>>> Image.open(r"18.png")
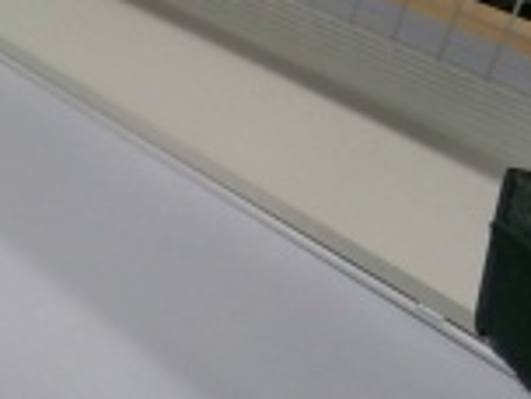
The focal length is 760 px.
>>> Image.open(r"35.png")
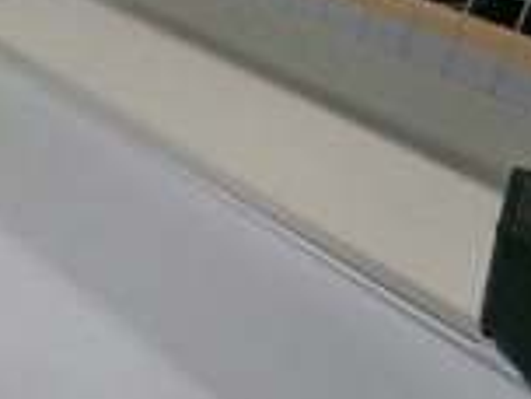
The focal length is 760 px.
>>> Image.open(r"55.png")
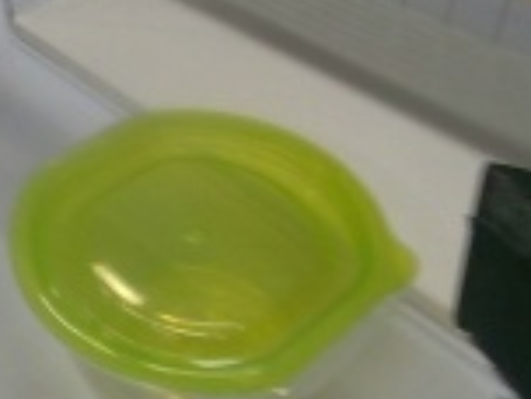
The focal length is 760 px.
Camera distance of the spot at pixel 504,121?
About 34.3 centimeters.
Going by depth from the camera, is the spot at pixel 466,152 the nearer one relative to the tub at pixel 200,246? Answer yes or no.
No.
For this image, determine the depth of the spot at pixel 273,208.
About 23.5 centimeters.
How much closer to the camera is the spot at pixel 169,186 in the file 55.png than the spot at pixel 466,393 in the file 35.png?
4.1 centimeters.
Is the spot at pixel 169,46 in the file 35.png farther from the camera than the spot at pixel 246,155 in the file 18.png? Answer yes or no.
Yes.
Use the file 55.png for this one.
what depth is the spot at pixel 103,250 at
About 21.6 centimeters.
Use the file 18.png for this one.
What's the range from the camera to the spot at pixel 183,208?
About 31.1 centimeters.
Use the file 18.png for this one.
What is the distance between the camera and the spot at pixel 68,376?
About 23.7 centimeters.
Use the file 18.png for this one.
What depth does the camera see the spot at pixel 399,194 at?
About 32.0 centimeters.
